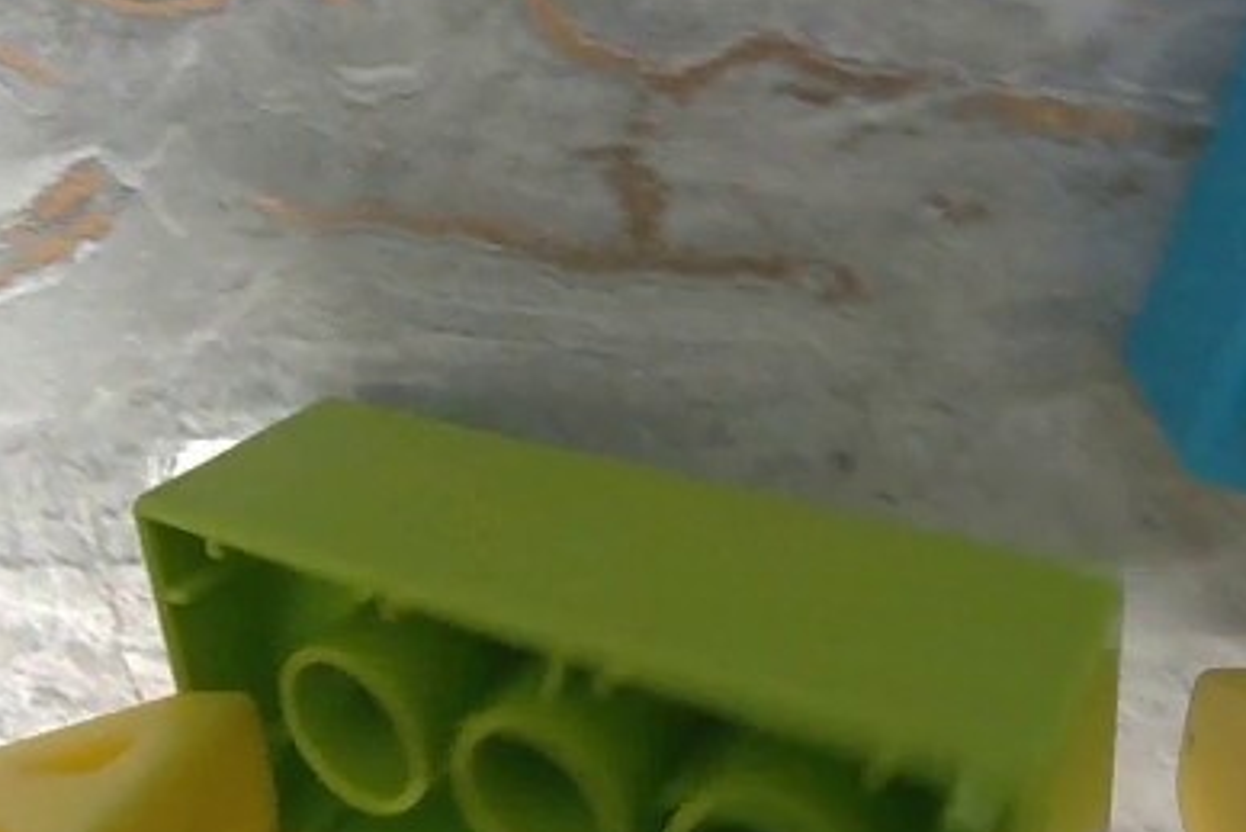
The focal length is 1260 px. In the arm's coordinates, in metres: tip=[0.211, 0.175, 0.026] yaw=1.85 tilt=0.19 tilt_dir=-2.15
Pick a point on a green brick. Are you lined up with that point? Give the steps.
Green brick: at (688, 759)
Where the gripper would land: (725, 739)
Error right in the picture ≈ -0.002 m
Error up in the picture ≈ 0.006 m
Picture right, in the arm's axes = (cos(yaw), sin(yaw)) = (cos(1.85), sin(1.85)) = (-0.276, 0.961)
Picture up, in the arm's axes = (-sin(yaw), cos(yaw)) = (-0.961, -0.276)
Move = error right × picture right + error up × picture up = -0.002 × (-0.276, 0.961) + 0.006 × (-0.961, -0.276) = (-0.005, -0.004) m
New position = tip + move = (0.211, 0.175) + (-0.005, -0.004) = (0.206, 0.171) m
Length of the move = √((-0.005)² + (-0.004)²) = 0.006 m
Lined up (within 0.02 m)? 0.006 < 0.02, so yes
